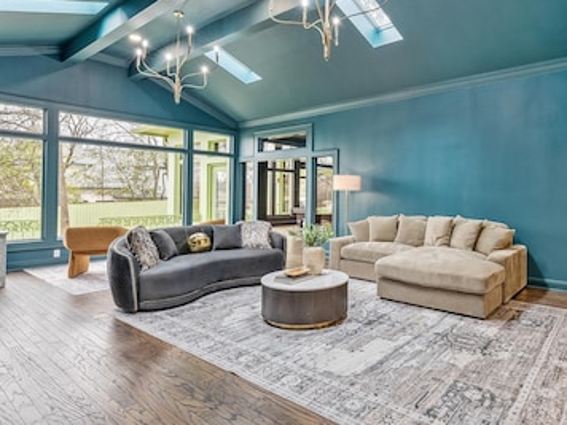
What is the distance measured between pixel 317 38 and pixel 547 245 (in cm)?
431

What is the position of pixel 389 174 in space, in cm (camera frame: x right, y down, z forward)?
(181, -65, 637)

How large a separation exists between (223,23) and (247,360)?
461 centimetres

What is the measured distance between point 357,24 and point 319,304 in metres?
3.82

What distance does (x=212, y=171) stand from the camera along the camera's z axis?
9.79 meters

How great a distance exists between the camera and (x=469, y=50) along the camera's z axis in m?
4.67

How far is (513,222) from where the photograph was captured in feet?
15.8

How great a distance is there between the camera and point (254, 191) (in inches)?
368

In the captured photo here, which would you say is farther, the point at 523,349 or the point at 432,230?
the point at 432,230

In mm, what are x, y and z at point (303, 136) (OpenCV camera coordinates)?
(490, -1611, 8259)

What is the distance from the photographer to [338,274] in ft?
13.5

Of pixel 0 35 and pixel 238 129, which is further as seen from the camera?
pixel 238 129

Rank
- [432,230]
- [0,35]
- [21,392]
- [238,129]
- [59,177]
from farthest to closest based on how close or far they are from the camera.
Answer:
[238,129], [59,177], [0,35], [432,230], [21,392]

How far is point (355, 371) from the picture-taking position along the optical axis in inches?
109

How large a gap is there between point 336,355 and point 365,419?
2.75 ft

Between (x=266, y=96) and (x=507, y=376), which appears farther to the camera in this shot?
(x=266, y=96)

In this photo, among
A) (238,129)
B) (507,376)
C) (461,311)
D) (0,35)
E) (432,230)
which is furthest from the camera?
(238,129)

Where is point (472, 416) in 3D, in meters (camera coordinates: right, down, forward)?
(1.08, 1.16, 2.12)

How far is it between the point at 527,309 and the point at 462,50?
3321 mm

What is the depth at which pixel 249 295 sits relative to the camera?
487 cm

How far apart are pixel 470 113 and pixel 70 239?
591 cm

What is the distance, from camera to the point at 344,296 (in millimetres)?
3789

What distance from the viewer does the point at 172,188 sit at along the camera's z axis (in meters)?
9.10
